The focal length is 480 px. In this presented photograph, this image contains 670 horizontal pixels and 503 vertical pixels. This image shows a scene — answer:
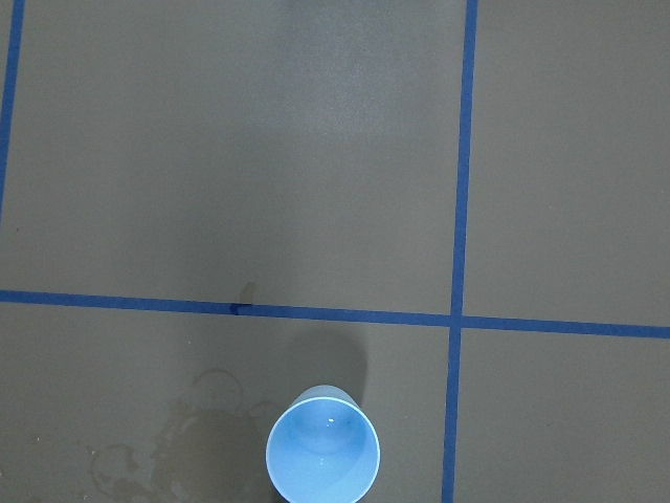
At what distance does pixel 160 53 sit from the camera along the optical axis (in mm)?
421

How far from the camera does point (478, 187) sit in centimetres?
41.9

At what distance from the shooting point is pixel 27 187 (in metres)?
0.414

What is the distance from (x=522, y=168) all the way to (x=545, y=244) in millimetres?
69

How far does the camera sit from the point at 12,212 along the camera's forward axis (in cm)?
41.3

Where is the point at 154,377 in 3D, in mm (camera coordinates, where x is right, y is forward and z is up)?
(-153, 408, -108)

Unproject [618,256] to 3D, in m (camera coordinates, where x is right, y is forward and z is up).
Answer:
(0.245, 0.418, -0.006)

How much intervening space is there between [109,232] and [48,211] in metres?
0.055

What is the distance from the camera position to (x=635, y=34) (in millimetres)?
428

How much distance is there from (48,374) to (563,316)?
441mm

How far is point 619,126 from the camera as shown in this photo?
0.423 meters

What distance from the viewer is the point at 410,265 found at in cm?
41.5

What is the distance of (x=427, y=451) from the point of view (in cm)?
40.9

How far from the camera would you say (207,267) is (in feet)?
1.354

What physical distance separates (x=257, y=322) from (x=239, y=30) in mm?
254

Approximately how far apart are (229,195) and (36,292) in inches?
7.23

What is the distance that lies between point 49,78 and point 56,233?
0.136 meters

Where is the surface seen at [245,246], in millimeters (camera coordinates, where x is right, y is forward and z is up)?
(-77, 414, 3)
